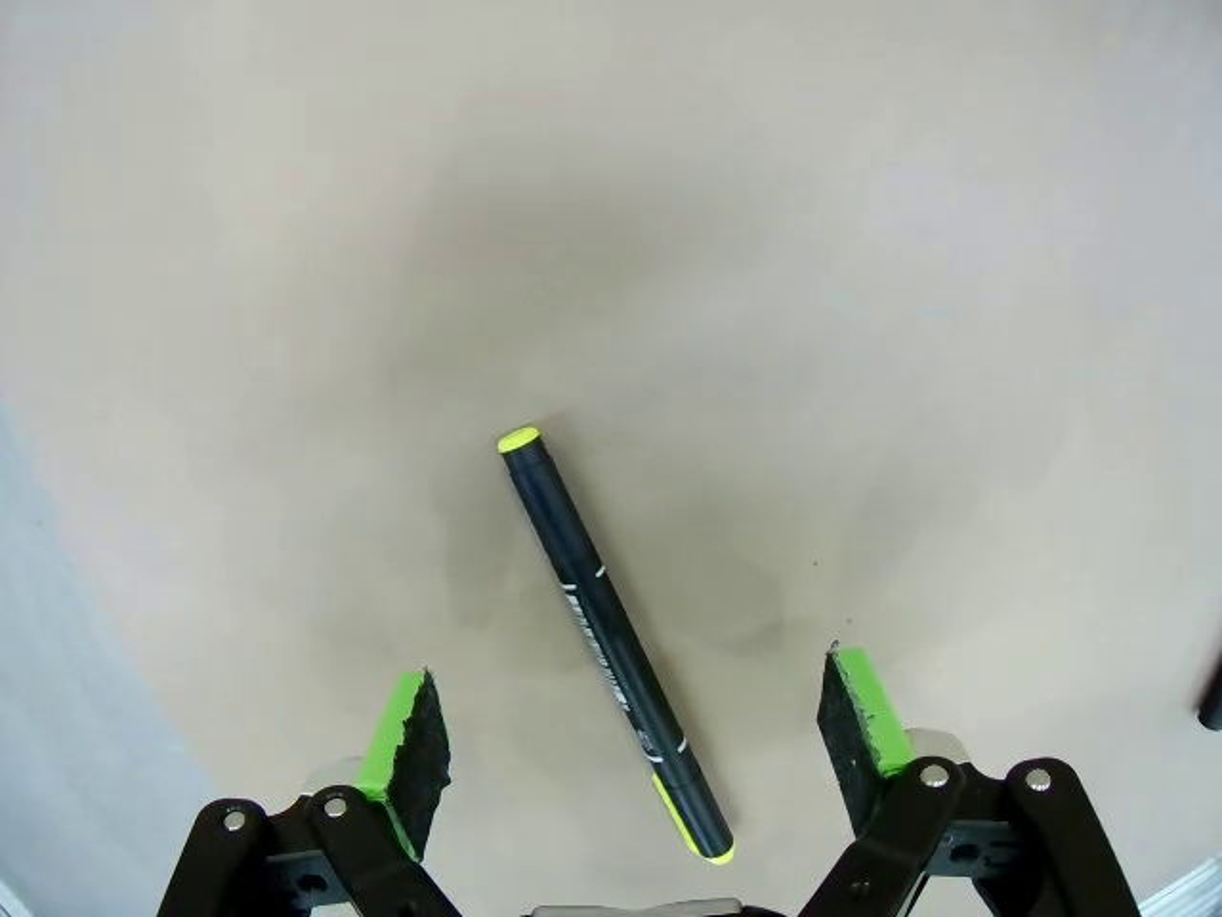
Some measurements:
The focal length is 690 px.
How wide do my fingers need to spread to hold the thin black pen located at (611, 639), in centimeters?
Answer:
1.1 cm
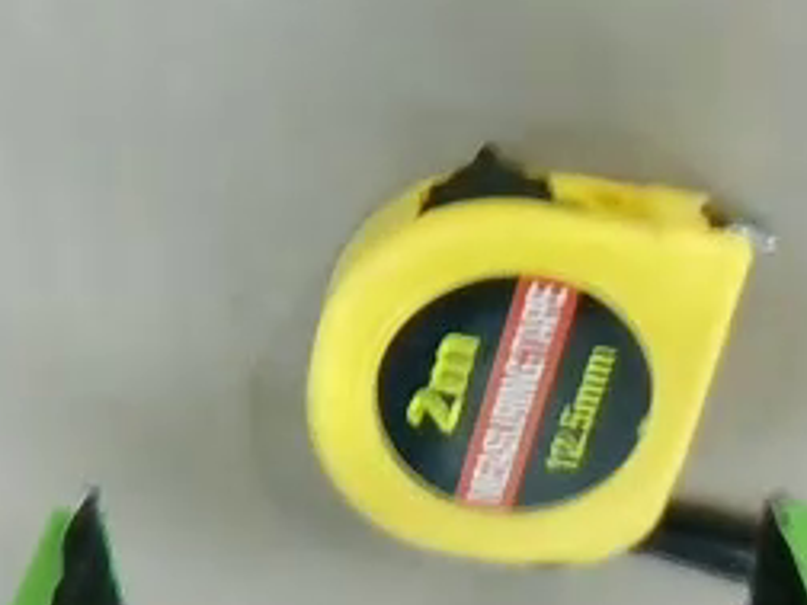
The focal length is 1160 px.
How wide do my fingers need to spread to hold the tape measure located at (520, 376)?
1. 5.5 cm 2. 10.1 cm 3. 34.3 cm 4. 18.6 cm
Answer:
1.
